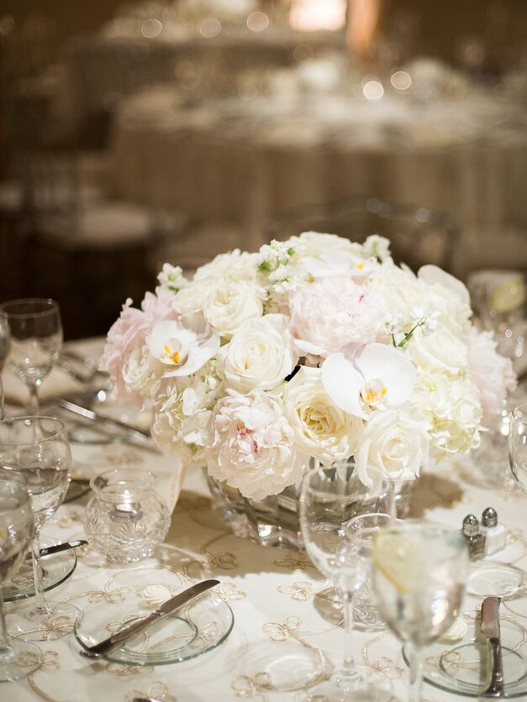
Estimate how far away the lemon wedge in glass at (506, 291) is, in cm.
168.1
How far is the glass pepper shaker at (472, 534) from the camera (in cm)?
125.0
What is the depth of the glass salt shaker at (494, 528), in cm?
126.5
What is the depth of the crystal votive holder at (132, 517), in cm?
121.1
